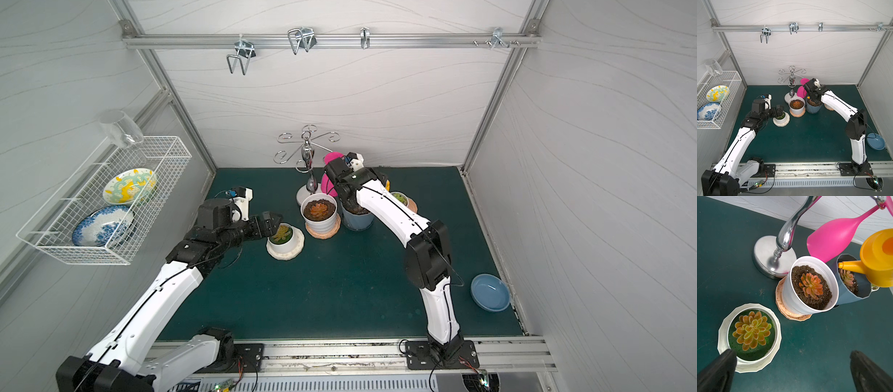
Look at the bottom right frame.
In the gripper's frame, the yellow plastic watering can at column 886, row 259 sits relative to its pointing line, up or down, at 2.8 centimeters up.
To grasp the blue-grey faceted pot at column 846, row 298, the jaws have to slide right.
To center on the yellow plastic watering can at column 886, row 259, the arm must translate right.
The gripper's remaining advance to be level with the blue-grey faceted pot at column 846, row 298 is 21.8 centimeters.
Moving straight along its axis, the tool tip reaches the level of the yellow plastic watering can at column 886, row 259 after 18.0 centimeters.
